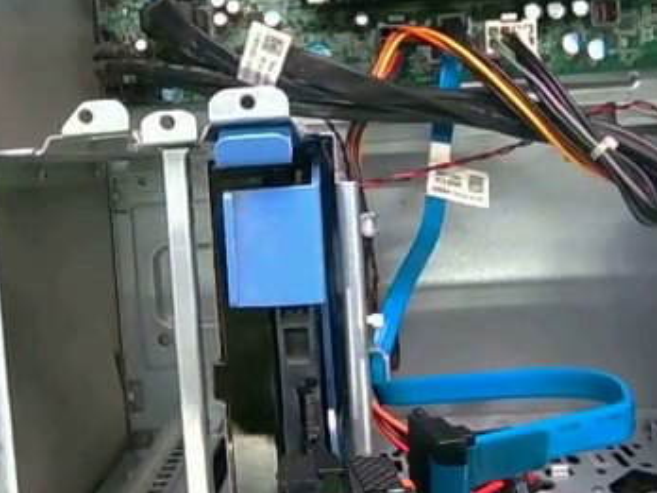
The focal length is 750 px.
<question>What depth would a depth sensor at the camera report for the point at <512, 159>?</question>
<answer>31.9 cm.</answer>
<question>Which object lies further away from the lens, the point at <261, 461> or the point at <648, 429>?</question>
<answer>The point at <648, 429>.</answer>
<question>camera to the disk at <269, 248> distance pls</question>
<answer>16.6 cm.</answer>
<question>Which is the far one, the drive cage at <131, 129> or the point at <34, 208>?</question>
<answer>The point at <34, 208>.</answer>
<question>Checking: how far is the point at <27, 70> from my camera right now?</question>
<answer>22.1 cm.</answer>
